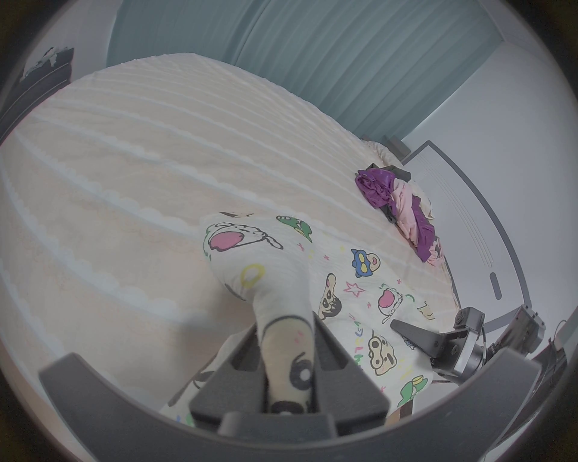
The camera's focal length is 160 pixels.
**Question:** How far back from the lens is the spot at (174, 228), in millimetres? A rough figure will do.
**Answer:** 133 mm

**Question:** Measure how far the spot at (421, 292) and the spot at (333, 112) are from each other. I need it in millimetres. A rough figure will do.
**Answer:** 1512 mm

**Question:** How far would I have to move to get from the spot at (158, 275) to the spot at (174, 228) in a straight line, in millimetres? A rough figure will do.
**Answer:** 48 mm

**Question:** What is the Euclidean distance between the spot at (410, 149) and the spot at (219, 341), in millimetres? A rough figure will do.
**Answer:** 1892 mm

**Question:** Is the spot at (158, 275) in excess of 80 mm from the lens? Return a boolean.
**Answer:** True

**Question:** Please determine whether the spot at (333, 112) is closer to the camera than the spot at (219, 341). Return a boolean.
**Answer:** False

**Question:** Looking at this photo, what's the depth of the spot at (421, 292), in millimetres? A rough figure will do.
**Answer:** 354 mm

**Question:** Checking: how far is the spot at (410, 149) from my camera right now, in millimetres? A rough figure will do.
**Answer:** 1187 mm

